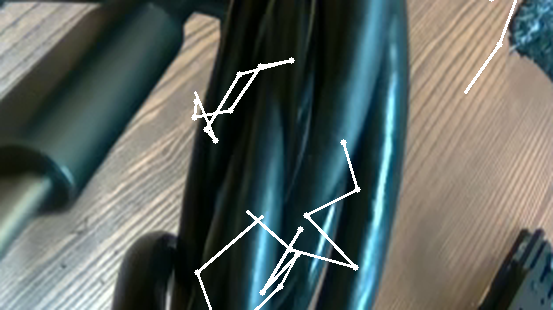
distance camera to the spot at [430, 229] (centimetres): 47.6
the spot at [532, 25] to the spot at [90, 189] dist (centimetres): 21.6
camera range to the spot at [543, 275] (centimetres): 54.5
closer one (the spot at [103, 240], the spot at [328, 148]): spot at [328, 148]
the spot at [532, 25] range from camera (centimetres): 21.2
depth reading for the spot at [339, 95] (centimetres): 6.2
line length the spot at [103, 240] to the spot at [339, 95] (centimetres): 26.2
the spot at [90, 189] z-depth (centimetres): 29.8
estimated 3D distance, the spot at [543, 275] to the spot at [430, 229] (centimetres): 14.6
